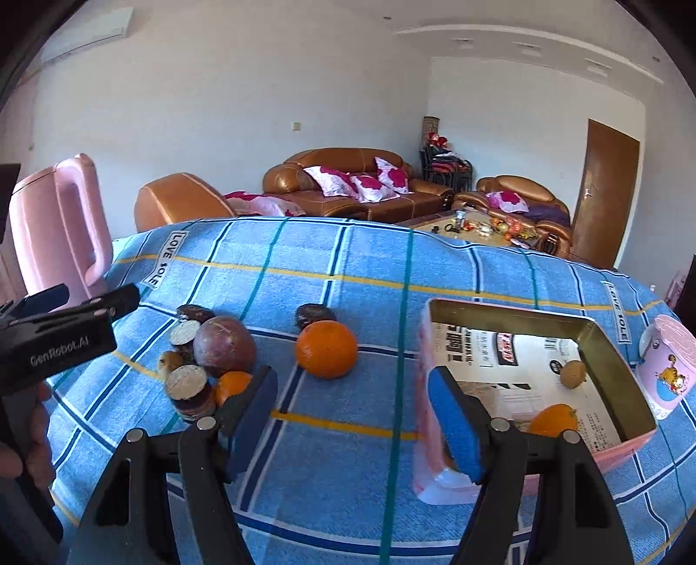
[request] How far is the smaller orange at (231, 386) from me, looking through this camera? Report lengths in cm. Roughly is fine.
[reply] Depth: 15 cm.
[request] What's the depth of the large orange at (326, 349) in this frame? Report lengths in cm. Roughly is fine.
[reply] Depth: 19 cm.
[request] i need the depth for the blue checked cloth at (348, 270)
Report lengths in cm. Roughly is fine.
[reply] 28 cm, roughly.
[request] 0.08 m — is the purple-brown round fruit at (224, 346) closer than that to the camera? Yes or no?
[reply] no
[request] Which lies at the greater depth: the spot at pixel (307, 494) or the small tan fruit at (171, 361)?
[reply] My answer is the small tan fruit at (171, 361).
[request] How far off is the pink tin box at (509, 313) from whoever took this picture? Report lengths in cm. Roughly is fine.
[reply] 21 cm, roughly.
